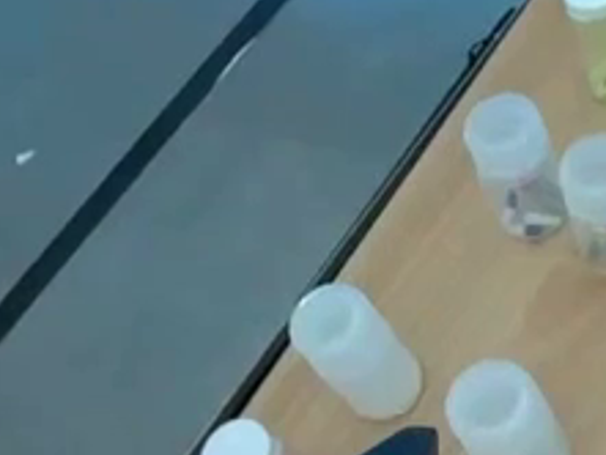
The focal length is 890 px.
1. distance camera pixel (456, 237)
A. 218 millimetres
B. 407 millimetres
B. 407 millimetres
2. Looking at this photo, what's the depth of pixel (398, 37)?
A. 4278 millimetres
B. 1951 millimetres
B. 1951 millimetres
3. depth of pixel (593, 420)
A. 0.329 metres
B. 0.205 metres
A. 0.329 metres
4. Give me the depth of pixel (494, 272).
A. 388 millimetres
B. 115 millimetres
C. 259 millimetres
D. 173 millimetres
A. 388 millimetres
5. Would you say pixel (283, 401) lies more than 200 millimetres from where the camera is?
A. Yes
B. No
A. Yes
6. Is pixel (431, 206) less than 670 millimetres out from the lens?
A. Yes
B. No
A. Yes
